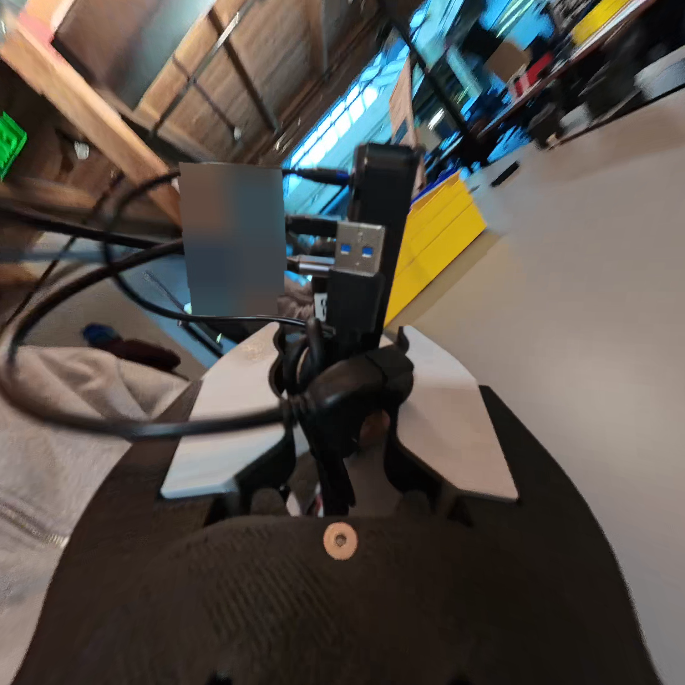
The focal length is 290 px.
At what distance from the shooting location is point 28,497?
0.758 feet

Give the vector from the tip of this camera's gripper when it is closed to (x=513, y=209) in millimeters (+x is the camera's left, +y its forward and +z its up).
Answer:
(-281, 326, 212)

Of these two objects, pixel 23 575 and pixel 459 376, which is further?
pixel 23 575

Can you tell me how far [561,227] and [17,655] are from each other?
557 millimetres

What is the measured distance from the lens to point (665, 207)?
0.23 metres

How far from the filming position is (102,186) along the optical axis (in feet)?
11.85

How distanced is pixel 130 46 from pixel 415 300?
253.0 centimetres

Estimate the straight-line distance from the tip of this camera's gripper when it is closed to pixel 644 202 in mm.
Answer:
303

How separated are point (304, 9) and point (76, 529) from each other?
6016mm

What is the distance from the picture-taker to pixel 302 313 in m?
1.12

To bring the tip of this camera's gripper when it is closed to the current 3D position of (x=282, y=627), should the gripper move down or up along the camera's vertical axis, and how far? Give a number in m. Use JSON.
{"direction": "down", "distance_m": 0.048}

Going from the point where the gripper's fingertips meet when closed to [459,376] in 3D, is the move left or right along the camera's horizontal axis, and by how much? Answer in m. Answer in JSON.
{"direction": "right", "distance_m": 0.040}

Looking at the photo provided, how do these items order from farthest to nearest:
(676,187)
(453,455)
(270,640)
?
(676,187), (453,455), (270,640)

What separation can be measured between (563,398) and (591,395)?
0.01 m

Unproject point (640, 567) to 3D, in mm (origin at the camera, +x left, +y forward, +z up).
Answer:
(-107, 103, -80)

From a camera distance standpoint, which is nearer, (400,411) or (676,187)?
(400,411)

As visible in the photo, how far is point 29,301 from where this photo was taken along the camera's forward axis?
3645 mm

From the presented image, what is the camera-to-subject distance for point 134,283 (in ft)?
13.36

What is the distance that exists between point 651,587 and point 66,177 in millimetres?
4804

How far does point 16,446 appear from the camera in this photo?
0.25 meters

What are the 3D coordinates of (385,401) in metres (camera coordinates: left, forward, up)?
(-0.014, 0.094, -0.020)

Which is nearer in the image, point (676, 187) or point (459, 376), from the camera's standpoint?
point (459, 376)

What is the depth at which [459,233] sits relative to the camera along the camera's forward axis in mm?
481

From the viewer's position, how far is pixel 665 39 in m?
1.51

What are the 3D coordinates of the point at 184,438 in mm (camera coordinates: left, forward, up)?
(40, 73, -25)

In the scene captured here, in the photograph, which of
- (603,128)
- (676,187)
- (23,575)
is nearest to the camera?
(23,575)

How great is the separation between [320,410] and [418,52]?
1.86 metres
